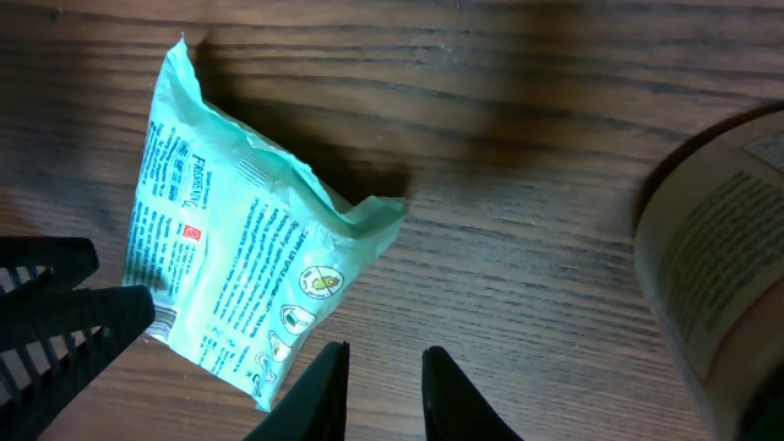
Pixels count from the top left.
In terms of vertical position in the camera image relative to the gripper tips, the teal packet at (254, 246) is further up.
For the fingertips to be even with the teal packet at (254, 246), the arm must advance 29 millimeters.
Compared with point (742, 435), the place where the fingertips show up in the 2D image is higher.
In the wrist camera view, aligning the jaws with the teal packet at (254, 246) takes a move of 39 millimeters left and 16 millimeters up.
